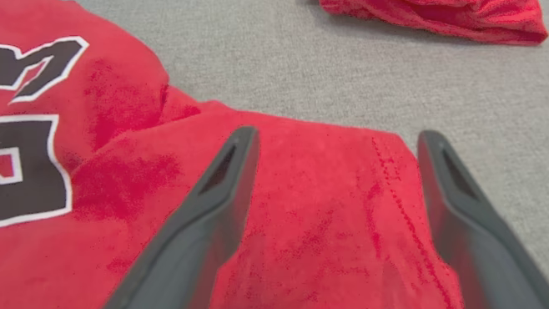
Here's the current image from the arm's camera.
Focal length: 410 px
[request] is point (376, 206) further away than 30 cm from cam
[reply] No
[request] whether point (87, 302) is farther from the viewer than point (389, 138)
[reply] No
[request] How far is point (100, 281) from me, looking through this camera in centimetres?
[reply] 14.3 cm
